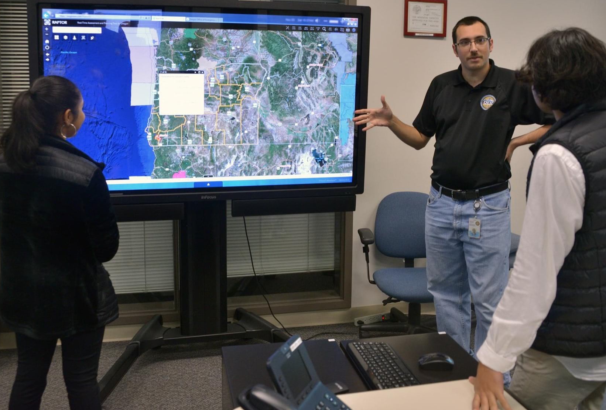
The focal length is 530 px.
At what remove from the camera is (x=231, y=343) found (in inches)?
128

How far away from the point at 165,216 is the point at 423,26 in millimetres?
2073

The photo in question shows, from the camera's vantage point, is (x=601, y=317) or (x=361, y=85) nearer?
(x=601, y=317)

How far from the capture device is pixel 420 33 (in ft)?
11.4

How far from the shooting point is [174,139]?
2.67 meters

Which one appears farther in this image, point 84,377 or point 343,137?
point 343,137

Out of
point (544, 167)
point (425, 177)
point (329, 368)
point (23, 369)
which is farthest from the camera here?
point (425, 177)

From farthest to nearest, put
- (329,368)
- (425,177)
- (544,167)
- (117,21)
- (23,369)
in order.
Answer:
(425,177) → (117,21) → (23,369) → (329,368) → (544,167)

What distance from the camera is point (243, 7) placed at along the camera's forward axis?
261 centimetres

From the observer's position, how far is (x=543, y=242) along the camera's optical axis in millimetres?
1139

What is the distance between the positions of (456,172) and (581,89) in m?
1.22

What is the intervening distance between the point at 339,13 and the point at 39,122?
161 cm

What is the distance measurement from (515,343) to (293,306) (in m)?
2.47

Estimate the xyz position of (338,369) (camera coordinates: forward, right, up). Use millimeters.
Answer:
(1397, 94, -433)

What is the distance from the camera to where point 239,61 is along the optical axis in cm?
270

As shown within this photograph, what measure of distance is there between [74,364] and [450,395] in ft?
4.46

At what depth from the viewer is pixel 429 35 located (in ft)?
11.5

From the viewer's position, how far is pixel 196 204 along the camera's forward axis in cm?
286

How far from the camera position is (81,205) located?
1.79 m

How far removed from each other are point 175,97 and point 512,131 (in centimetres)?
162

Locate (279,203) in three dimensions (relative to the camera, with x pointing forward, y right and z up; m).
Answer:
(2.83, -0.13, 0.01)

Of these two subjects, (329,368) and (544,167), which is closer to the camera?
(544,167)

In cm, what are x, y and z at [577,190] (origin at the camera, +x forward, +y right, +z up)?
(114, 59, 3)
